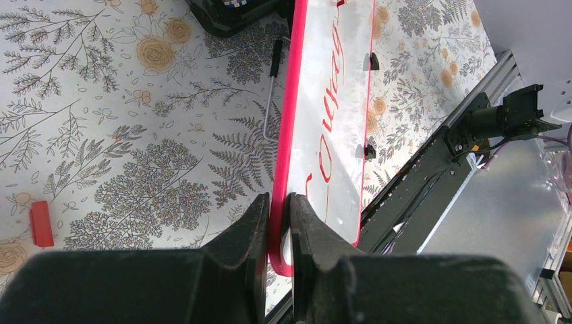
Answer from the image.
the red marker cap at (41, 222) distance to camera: 26 cm
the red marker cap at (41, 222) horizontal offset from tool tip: 22 cm to the left
